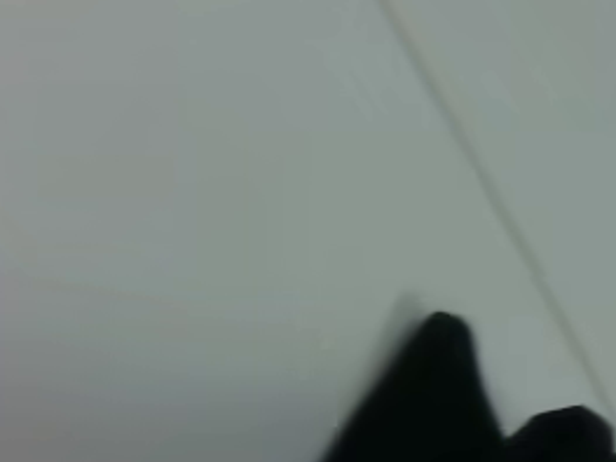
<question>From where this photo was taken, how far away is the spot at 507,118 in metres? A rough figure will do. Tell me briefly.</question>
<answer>Along the camera's viewing axis, the spot at 507,118 is 0.45 m out.</answer>
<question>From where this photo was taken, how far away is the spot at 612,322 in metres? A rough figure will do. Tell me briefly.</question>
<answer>Along the camera's viewing axis, the spot at 612,322 is 0.47 m out.</answer>
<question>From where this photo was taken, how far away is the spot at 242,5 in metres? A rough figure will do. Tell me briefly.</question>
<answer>Along the camera's viewing axis, the spot at 242,5 is 0.33 m out.</answer>
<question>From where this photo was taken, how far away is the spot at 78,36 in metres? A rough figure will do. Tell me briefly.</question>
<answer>Along the camera's viewing axis, the spot at 78,36 is 0.28 m out.</answer>
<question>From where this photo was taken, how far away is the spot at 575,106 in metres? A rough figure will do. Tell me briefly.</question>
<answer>Along the camera's viewing axis, the spot at 575,106 is 0.50 m out.</answer>
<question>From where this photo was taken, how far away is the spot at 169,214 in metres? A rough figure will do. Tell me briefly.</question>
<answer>Along the camera's viewing axis, the spot at 169,214 is 0.28 m out.</answer>
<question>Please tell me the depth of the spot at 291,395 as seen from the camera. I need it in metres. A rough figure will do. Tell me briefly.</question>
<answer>From the lens, the spot at 291,395 is about 0.30 m away.</answer>
